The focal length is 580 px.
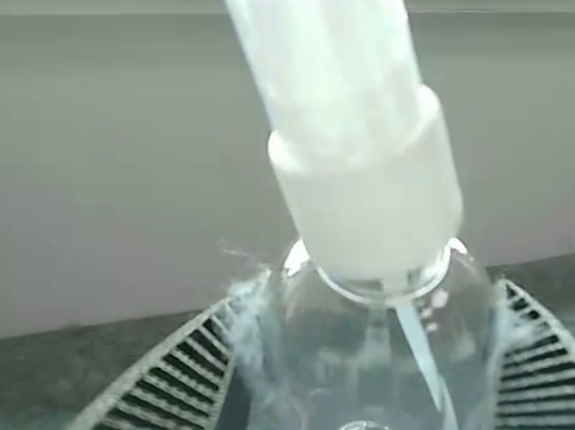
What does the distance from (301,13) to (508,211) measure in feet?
1.663

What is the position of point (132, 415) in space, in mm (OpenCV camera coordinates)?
(-24, 31, 93)

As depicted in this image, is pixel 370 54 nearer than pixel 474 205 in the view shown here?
Yes

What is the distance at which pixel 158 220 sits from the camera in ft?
1.519

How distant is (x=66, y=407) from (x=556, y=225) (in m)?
0.457

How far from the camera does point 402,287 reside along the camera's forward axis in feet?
0.333

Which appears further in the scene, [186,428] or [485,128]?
[485,128]

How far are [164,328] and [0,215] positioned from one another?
148 mm

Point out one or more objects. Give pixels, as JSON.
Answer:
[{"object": "bottle", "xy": [377, 360]}]

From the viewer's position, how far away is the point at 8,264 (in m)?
0.444

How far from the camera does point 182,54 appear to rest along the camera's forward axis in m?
0.428

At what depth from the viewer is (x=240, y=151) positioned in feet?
1.519

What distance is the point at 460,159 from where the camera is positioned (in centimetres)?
51.6

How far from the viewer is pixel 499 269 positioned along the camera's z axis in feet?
1.783

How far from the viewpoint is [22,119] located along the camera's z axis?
41.5cm

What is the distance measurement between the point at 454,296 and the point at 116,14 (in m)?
0.373

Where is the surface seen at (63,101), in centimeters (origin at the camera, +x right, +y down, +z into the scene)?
(-15.9, -8.1, 41.9)

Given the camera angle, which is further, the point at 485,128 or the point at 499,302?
the point at 485,128
